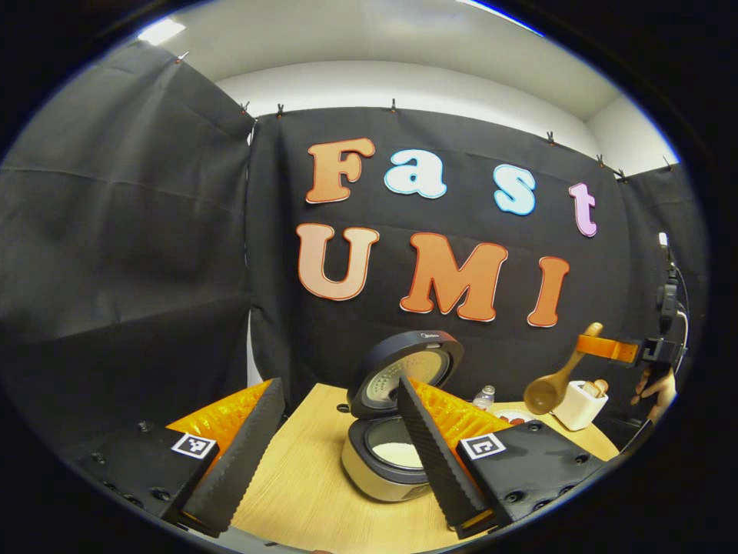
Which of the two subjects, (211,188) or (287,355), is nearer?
(211,188)

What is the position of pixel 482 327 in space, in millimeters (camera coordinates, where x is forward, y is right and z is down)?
(837, 431, 209)

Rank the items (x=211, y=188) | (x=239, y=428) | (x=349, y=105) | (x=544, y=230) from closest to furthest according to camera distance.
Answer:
1. (x=239, y=428)
2. (x=211, y=188)
3. (x=544, y=230)
4. (x=349, y=105)

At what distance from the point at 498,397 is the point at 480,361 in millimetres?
242

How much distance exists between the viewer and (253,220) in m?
0.929

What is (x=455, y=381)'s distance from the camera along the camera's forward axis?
33.71 inches

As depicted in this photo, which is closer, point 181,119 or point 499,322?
point 181,119

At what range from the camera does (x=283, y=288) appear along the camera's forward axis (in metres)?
0.997

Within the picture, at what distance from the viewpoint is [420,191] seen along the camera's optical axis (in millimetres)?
851

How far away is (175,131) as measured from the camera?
45.2 centimetres

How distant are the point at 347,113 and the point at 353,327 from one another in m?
1.047

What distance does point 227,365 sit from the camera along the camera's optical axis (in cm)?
83.5

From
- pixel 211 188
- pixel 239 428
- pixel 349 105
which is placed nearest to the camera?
pixel 239 428

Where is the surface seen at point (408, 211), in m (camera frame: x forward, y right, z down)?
(0.858, 0.148, -0.266)

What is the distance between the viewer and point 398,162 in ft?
2.805

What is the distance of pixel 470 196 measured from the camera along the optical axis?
0.826 m

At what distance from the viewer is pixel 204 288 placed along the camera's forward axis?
704 mm

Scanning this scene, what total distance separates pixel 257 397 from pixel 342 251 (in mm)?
809

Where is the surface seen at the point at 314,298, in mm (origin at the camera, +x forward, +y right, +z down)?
(952, -214, 99)

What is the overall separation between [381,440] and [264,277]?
2.695 feet

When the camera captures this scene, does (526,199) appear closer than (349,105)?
Yes

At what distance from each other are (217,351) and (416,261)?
32.91 inches

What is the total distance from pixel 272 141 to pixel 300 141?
0.151 metres
